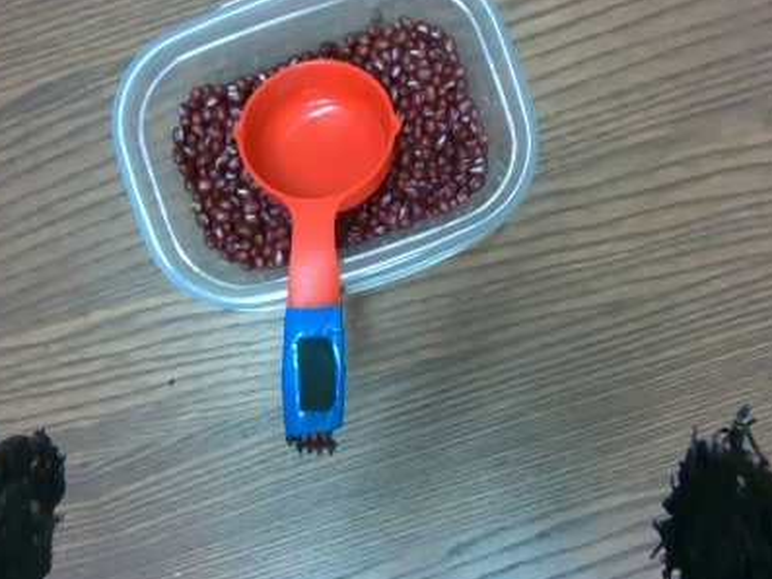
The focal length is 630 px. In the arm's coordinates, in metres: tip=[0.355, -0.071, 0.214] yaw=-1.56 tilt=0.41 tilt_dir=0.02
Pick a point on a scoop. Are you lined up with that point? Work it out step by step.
Scoop: pixel (321, 125)
Where the gripper would land: (377, 299)
Gap right in the image ≈ -0.025 m
Gap up in the image ≈ 0.080 m
Image right, in the arm's axes = (cos(yaw), sin(yaw)) = (cos(-1.56), sin(-1.56)) = (0.011, -1.000)
Image up, in the arm's axes = (-sin(yaw), cos(yaw)) = (1.000, 0.011)
Move = gap right × image right + gap up × image up = -0.025 × (0.011, -1.000) + 0.080 × (1.000, 0.011) = (0.080, 0.026) m
New position = tip + move = (0.355, -0.071) + (0.080, 0.026) = (0.435, -0.045) m
Length of the move = √(0.080² + 0.026²) = 0.084 m
Lined up (within 0.02 m)? 0.084 ≥ 0.02, so no
